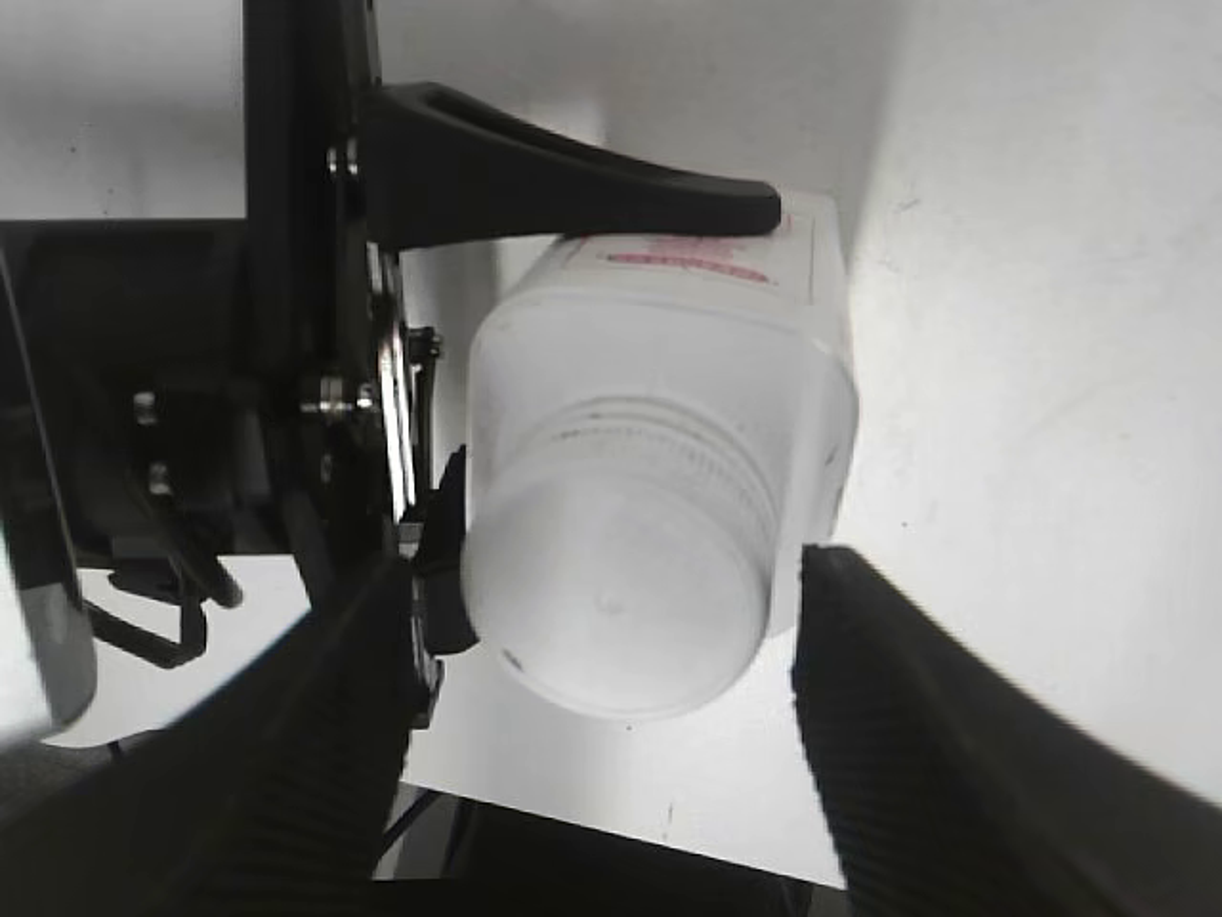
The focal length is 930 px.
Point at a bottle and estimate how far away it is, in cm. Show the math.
Position in the image: (663, 396)
Endpoints: (470, 449), (848, 461)
Apparent size = sqrt((848 - 470)**2 + (461 - 449)**2) = 378 px
Physical size ~ 5.8 cm
Depth = focal length * physical size / apparent size = 930 * 5.8 / 378 = 14.3 cm
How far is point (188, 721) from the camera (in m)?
0.081
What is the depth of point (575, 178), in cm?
16.5
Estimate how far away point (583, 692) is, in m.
0.126
